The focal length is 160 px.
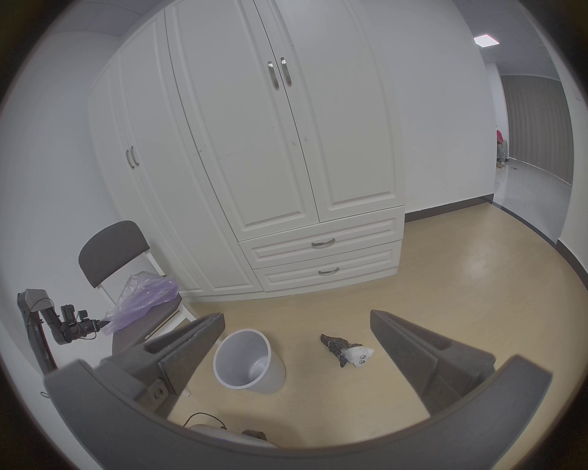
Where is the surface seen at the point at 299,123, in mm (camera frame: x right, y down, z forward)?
(22, -393, 489)

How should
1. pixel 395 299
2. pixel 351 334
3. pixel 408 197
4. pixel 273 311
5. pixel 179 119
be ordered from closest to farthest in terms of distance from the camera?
pixel 179 119, pixel 351 334, pixel 395 299, pixel 273 311, pixel 408 197

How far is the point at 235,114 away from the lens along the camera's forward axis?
472 millimetres

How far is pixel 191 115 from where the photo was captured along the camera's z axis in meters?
0.46

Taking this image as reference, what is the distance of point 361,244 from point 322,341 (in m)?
0.47

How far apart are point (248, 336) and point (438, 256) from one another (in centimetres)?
119.9

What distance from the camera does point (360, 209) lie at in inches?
25.23

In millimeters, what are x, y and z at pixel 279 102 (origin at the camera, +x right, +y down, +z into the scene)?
(-49, -462, 451)

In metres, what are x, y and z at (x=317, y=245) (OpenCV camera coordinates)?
(0.111, 0.045, 0.731)

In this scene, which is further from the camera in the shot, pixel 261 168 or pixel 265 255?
pixel 265 255

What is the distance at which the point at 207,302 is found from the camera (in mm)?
1058

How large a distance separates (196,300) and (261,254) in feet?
2.55

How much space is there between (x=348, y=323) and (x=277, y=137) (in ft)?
2.83

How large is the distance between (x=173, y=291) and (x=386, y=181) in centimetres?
95.2

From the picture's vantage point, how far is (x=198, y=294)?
3.282 feet

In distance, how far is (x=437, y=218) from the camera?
45.47 inches

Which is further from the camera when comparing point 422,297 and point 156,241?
point 156,241

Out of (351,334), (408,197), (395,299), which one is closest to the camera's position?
(351,334)

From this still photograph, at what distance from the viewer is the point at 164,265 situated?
2.888 feet

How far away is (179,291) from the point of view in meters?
1.02

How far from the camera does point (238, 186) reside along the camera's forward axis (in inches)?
24.10

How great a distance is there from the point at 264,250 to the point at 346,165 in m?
0.53

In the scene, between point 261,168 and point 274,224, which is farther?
point 274,224
